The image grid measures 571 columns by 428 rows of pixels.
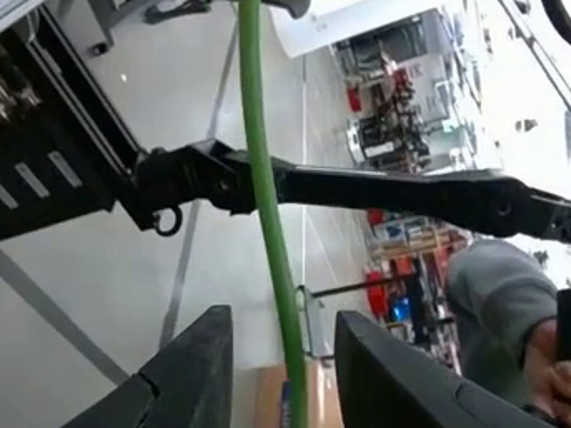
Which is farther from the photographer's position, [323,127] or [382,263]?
[382,263]

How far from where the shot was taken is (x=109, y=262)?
197.2cm

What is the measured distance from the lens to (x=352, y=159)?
6348mm

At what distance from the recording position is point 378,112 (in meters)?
6.13

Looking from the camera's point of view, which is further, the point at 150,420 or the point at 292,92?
the point at 292,92

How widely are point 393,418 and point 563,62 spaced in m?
5.33

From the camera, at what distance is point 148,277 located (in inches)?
87.72

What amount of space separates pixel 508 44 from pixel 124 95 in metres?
4.22

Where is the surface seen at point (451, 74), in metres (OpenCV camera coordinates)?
(1.675, -1.415, 5.703)

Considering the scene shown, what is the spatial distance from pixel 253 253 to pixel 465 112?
3.15 m

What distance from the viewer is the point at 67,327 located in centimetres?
165.7

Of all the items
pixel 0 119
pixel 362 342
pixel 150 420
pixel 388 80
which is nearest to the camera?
pixel 150 420

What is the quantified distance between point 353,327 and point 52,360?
1676 mm

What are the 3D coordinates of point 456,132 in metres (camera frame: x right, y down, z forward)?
(1.722, -0.820, 5.667)

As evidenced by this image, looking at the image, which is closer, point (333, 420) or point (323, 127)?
point (333, 420)

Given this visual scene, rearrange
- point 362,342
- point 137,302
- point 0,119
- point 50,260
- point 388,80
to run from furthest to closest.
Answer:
point 388,80, point 137,302, point 50,260, point 0,119, point 362,342

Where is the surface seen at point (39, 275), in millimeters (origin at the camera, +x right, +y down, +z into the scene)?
(-763, 190, 1601)

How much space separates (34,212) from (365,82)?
5917 millimetres

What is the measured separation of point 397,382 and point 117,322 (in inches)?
78.27

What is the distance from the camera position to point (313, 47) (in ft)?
18.10

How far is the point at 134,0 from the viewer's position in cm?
177.6

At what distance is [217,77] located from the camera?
12.396 ft

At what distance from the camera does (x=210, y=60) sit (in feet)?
12.21
